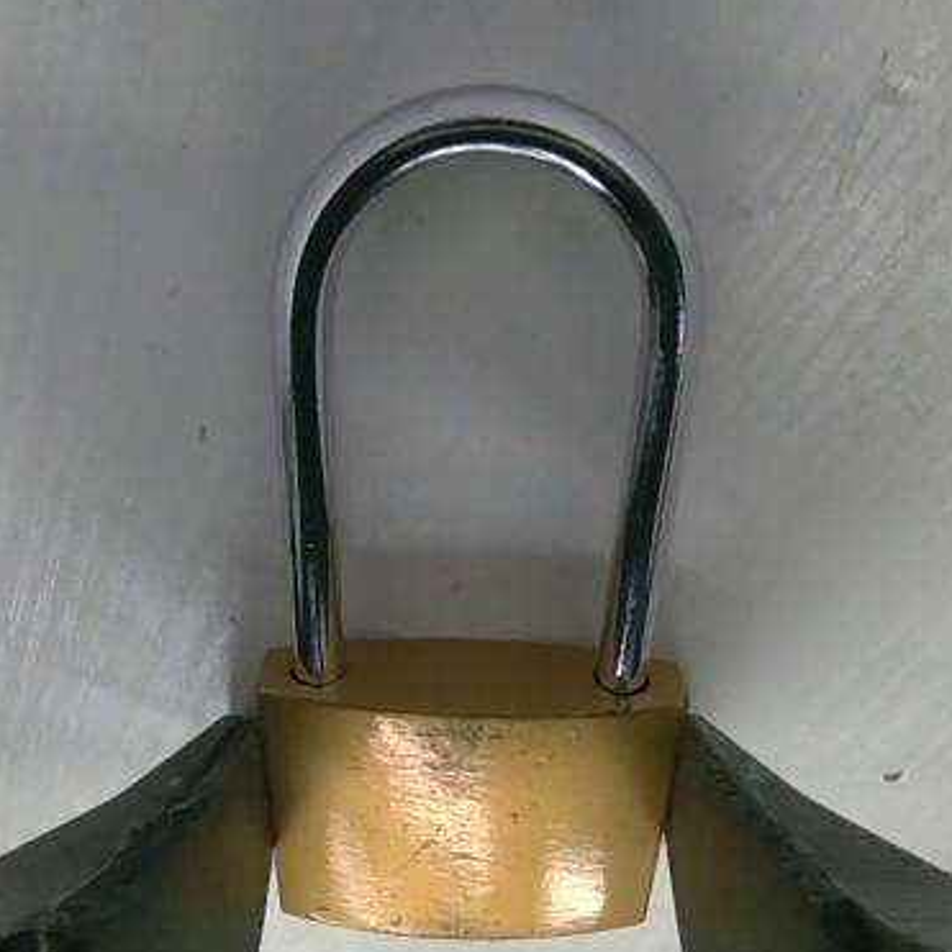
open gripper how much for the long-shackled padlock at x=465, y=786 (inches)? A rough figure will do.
2 inches or so.
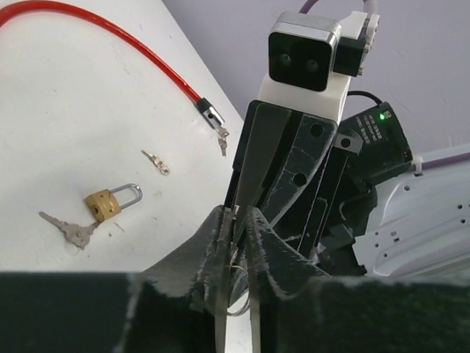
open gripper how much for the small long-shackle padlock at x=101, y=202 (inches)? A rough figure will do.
1 inch or so.
